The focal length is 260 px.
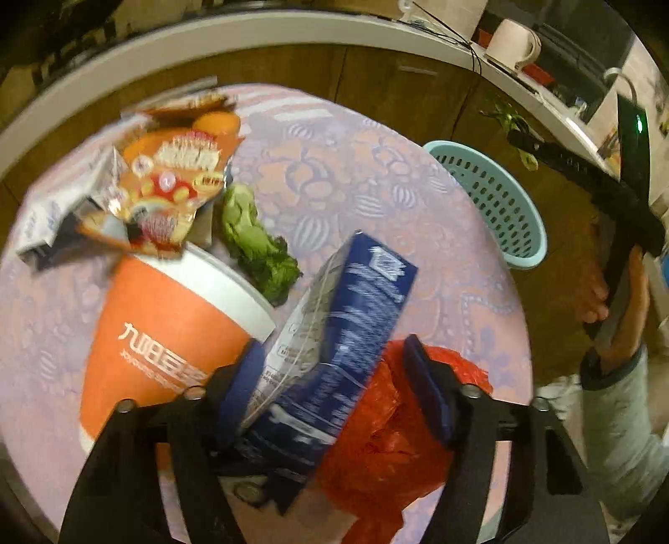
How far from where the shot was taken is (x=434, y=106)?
0.57 metres

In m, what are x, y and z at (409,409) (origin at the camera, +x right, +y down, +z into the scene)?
(0.030, 0.054, 0.090)

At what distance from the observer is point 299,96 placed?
10.37 inches

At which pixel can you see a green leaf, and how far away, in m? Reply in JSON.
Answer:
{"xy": [255, 243], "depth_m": 0.144}

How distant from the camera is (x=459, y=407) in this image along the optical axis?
0.224 ft

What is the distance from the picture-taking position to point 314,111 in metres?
0.25

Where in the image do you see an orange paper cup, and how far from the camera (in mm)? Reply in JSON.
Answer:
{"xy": [159, 335], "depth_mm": 86}

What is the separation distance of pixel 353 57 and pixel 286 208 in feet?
1.24

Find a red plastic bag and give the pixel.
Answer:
[393, 452]

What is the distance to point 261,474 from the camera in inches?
2.81

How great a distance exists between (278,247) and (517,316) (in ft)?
0.71

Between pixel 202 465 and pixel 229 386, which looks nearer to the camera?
pixel 202 465

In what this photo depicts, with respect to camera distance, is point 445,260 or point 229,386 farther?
point 445,260

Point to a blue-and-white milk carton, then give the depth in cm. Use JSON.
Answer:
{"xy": [335, 335], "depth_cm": 9.2}

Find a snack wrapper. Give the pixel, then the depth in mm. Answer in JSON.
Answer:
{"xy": [172, 184], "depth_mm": 118}

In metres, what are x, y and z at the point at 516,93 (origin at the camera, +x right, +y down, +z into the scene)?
(0.468, -0.471, 0.404)

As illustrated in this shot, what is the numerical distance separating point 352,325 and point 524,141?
0.24m

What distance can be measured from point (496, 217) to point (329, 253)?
0.46 m

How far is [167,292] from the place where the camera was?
0.09 metres

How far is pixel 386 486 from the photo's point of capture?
74 millimetres

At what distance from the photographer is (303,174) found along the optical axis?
0.661 ft

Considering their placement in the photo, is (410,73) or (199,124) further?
(410,73)
